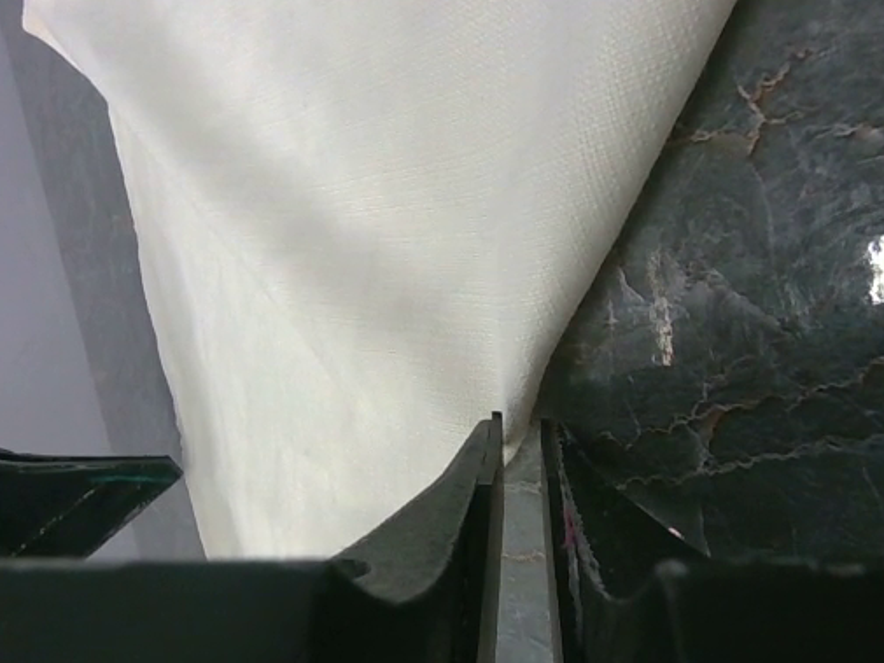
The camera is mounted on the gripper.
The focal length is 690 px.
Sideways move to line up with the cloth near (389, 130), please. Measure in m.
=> left 0.032 m
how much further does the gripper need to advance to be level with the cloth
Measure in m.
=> 0.067 m
